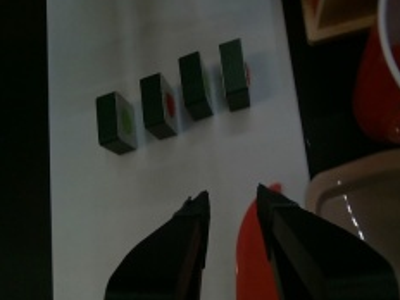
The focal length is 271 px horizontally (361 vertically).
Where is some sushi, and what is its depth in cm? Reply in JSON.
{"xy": [193, 85], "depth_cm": 24.0}
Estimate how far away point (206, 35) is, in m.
0.281
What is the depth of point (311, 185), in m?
0.240
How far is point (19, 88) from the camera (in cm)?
31.2
